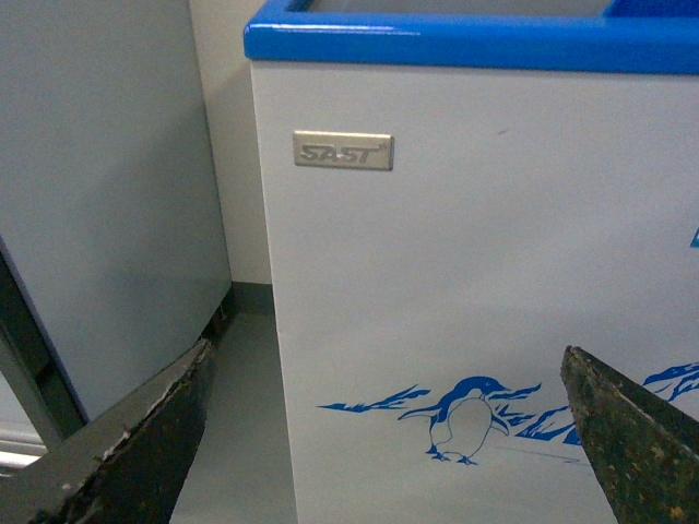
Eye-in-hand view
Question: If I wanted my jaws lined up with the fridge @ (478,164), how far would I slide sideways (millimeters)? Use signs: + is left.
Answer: -81

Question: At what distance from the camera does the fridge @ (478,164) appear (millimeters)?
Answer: 299

